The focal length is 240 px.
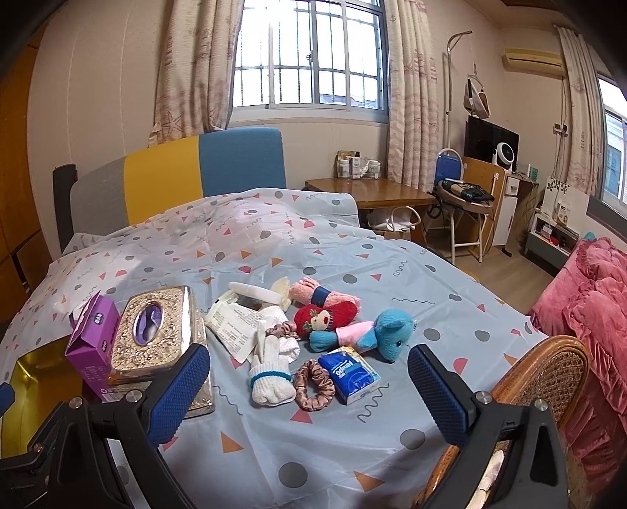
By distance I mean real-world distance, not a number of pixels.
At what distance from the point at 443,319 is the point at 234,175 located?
3.125ft

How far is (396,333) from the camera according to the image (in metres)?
0.309

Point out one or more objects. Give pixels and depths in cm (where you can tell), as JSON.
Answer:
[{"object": "blue plush toy", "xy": [384, 333], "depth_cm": 31.2}, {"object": "white glove", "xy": [270, 376], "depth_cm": 27.4}, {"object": "blue tissue pack", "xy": [349, 376], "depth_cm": 28.1}, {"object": "pink rolled cloth", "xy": [325, 298], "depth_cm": 40.7}, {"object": "wicker chair", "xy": [549, 376]}, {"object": "red plush doll", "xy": [325, 317], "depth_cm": 36.0}]

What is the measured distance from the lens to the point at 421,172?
1335 mm

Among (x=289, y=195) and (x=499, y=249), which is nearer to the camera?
(x=289, y=195)

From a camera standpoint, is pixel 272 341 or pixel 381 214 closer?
pixel 272 341

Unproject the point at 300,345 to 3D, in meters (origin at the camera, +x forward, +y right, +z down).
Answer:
(0.365, -0.011, 0.112)

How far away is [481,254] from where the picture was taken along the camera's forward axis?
1.551 metres

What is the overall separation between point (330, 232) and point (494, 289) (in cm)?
133.1

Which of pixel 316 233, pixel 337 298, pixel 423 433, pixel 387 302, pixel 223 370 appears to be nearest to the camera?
pixel 423 433

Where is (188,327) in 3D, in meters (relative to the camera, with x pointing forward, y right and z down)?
(0.265, -0.147, 0.066)

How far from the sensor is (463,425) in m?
0.055

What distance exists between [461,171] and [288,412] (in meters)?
2.132

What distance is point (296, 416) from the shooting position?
0.260 meters

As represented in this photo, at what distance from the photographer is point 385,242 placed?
2.179 ft

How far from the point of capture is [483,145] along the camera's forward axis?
1.518 metres

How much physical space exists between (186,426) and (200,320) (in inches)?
6.32

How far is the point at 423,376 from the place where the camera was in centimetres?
8.9
